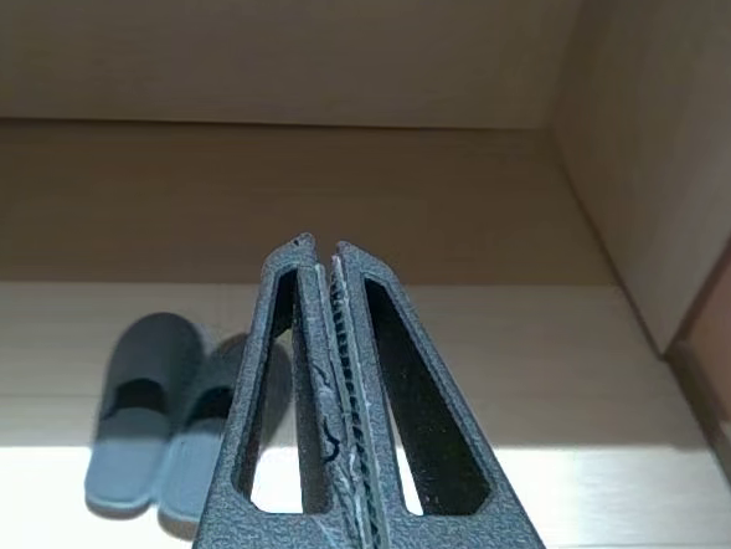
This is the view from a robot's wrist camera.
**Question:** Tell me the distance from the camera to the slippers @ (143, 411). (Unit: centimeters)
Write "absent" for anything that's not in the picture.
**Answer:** 85.3 centimetres

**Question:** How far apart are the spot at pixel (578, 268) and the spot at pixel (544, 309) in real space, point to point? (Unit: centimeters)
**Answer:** 10.6 centimetres

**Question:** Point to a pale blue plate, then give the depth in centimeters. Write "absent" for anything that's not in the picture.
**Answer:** absent

